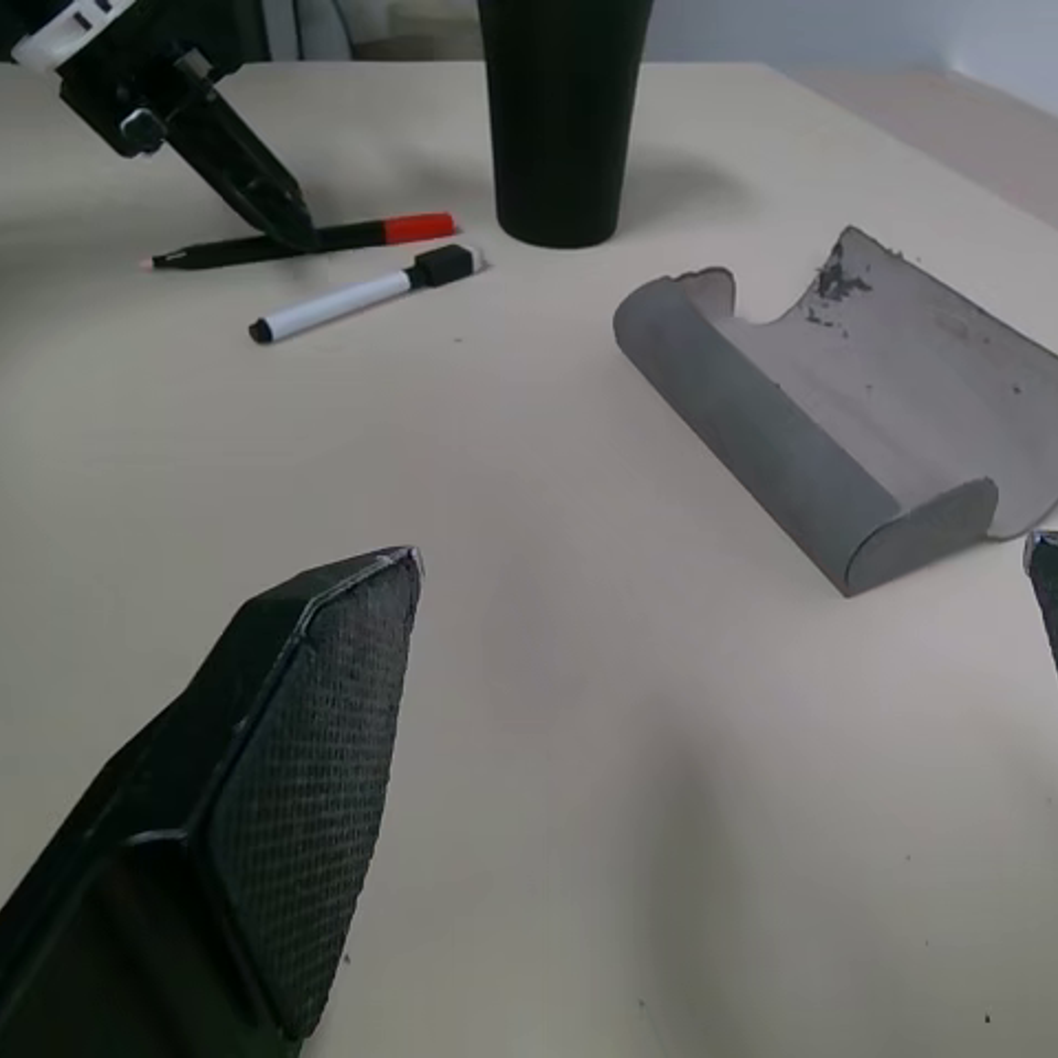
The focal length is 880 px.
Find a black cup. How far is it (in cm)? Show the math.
Location: (565, 115)
Opposite edges: (492, 124), (629, 124)
Size in pixels = 629 - 492 = 137 px
Actual size ≈ 6.3 cm
Depth = focal length * actual size / size in pixels = 880 * 6.3 / 137 = 40.5 cm
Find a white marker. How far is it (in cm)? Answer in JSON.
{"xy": [441, 265], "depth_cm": 37.4}
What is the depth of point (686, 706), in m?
0.222
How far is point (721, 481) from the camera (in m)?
0.296
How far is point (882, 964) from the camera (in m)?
0.176
